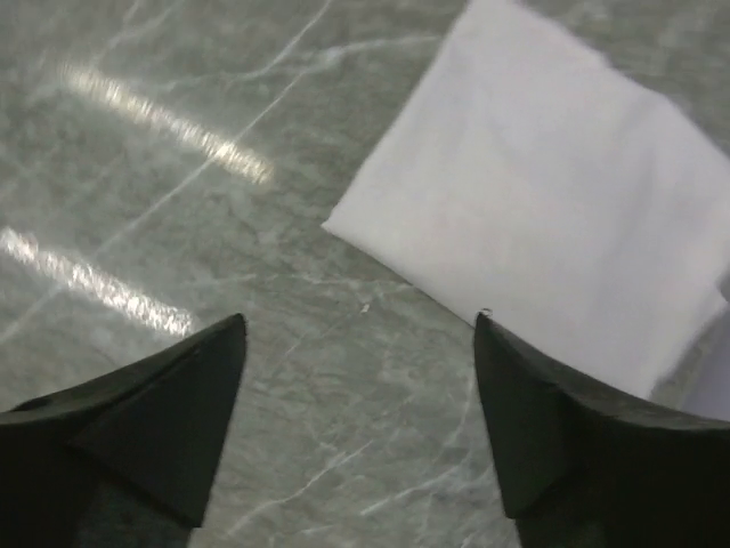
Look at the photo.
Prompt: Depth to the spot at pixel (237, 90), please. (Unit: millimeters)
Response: Somewhere near 321mm.

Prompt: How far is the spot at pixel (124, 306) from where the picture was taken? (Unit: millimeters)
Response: About 320mm.

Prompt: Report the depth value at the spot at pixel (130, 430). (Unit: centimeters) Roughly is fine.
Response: Somewhere near 8cm.

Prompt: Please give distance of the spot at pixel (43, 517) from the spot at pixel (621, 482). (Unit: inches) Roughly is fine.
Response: Just about 3in.

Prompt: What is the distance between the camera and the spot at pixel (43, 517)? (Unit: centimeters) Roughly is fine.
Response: The depth is 6cm.

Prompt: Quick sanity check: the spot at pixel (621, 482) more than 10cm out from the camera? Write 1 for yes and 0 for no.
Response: 0

